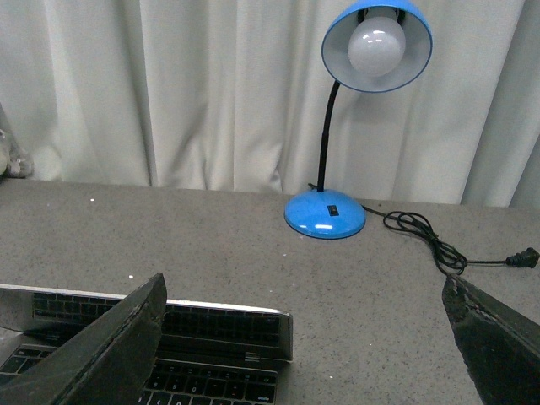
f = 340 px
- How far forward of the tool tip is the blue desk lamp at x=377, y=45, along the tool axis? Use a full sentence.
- Moving straight along its axis, the tool tip reaches the level of the blue desk lamp at x=377, y=45 after 0.323 meters.
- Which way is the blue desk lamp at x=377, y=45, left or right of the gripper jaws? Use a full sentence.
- For alignment with the blue desk lamp at x=377, y=45, the direction of travel is right.
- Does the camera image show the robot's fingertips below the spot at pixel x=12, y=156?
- Yes.
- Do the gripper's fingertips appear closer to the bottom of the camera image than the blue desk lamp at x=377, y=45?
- Yes.
